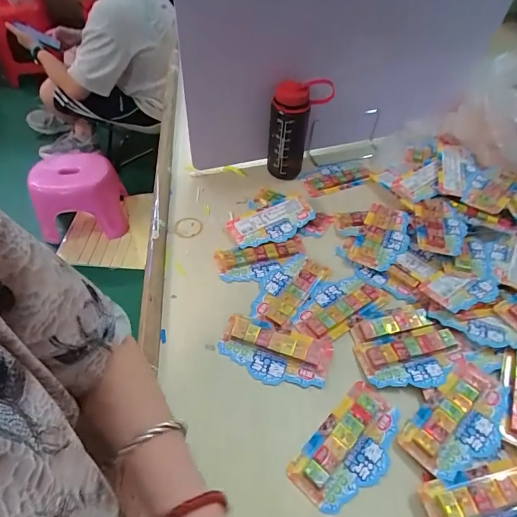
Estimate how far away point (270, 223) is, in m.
0.641
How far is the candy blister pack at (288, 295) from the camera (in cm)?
57.4
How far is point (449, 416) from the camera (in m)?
0.436
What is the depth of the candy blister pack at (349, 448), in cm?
43.3
